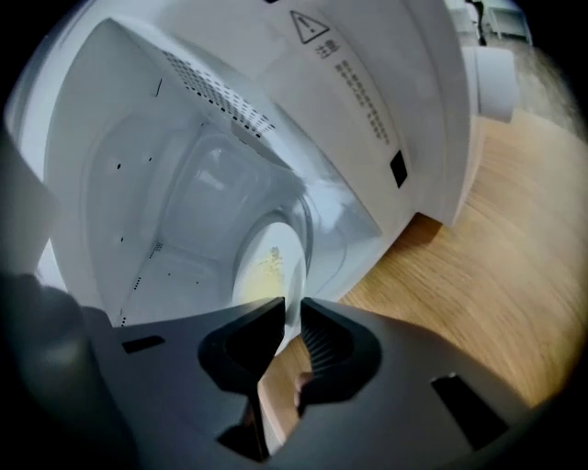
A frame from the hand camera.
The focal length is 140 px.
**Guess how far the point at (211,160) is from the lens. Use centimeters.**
21.8 cm

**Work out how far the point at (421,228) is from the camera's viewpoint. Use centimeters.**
10.3 cm

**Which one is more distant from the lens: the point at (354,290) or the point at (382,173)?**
The point at (354,290)

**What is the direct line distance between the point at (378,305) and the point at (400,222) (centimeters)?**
7.7 cm

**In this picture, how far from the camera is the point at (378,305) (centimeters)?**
10.9 cm

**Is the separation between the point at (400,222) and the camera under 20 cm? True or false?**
True

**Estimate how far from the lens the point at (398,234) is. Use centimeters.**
10.4 cm

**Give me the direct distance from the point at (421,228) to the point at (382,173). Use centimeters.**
8.8 cm

